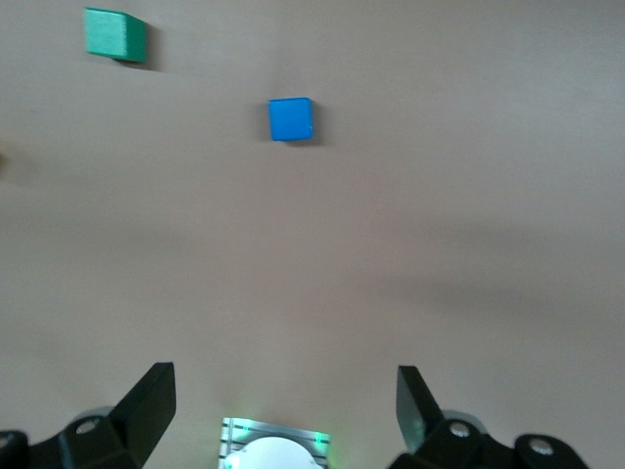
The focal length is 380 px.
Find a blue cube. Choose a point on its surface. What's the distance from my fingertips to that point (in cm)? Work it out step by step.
Where the fingertips would meet: at (290, 373), depth ~ 16.4 cm
Blue cube: at (289, 112), depth ~ 46.6 cm
Ahead = object depth - fingertip depth = 46.6 - 16.4 = 30.2 cm
Right of the fingertips ~ -2.1 cm
Down from the fingertips ~ -21.2 cm
Distance = sqrt(ahead**2 + right**2 + down**2) = sqrt(30.2**2 + (-2.1)**2 + (-21.2)**2) = 37.0 cm
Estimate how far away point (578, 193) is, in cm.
52.2
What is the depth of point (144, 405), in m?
0.122
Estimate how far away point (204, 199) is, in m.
0.556
